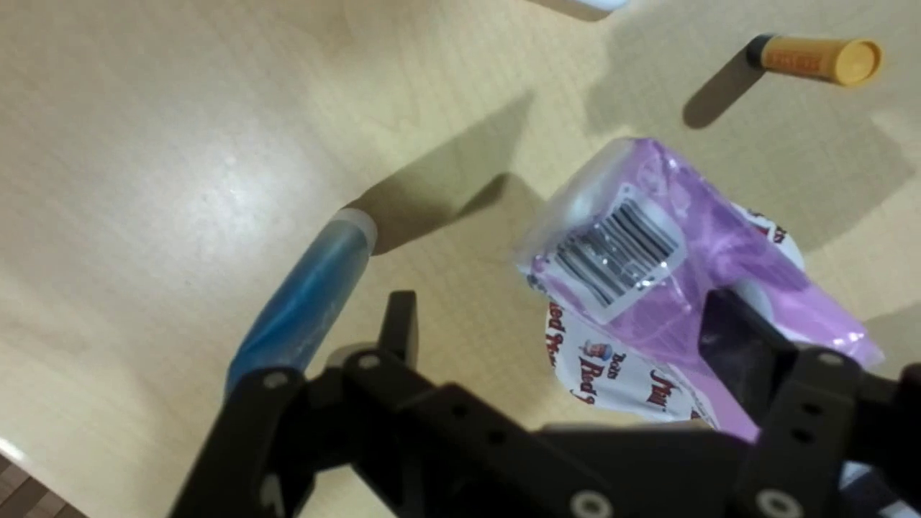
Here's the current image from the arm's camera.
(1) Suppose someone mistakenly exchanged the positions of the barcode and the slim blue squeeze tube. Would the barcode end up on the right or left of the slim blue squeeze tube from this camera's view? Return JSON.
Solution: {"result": "left"}
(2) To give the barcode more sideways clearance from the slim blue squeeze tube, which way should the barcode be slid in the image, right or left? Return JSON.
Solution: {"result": "right"}
